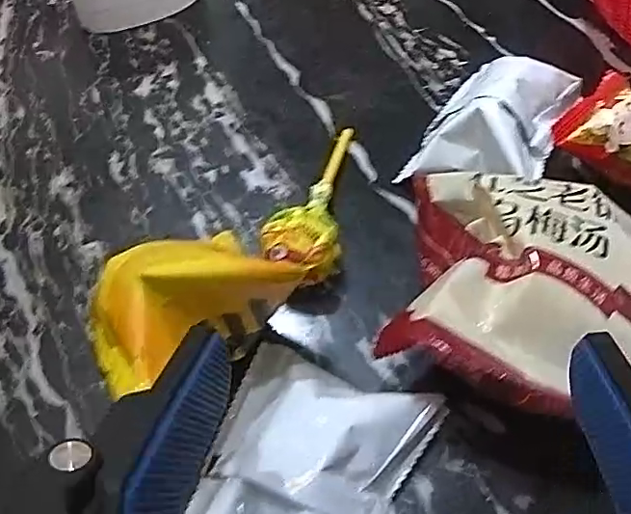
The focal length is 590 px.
Can you tell me which is farther away, point <307, 202> or the silver foil packet seen at <301, 480>? Point <307, 202>.
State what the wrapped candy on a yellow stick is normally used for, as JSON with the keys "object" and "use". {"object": "lollipop", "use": "eating as a sweet treat"}
Which object, point <177, 295> or point <86, 253>, has more distance to the camera? Point <86, 253>.
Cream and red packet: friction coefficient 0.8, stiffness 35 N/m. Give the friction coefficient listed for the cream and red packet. 0.8
What's the depth of point <246, 190> in this frame? 23.1 centimeters.
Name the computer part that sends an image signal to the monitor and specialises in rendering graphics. The graphics card (GPU)
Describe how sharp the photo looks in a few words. Slightly soft and blurry
what is distance of the white-and-red pouch seen at <512, 292> to the camera 15.3 centimeters.
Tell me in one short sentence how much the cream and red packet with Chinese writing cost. I can't tell its price from the photo.
